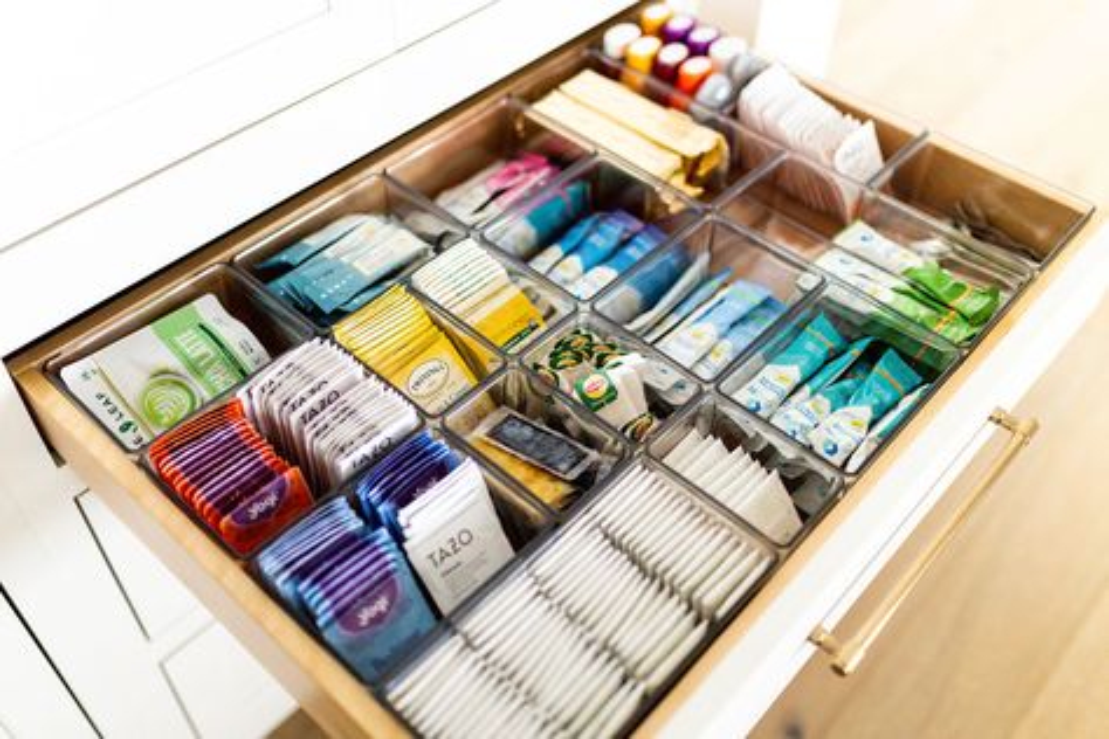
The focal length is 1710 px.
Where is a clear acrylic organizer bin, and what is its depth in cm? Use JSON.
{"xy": [721, 256], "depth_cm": 92.0}
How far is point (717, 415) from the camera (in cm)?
82.1
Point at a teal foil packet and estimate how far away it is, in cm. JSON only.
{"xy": [864, 408], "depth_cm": 83.6}
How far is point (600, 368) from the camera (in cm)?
81.6
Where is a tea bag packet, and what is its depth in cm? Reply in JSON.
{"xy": [164, 370], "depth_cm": 80.3}
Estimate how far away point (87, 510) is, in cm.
83.9
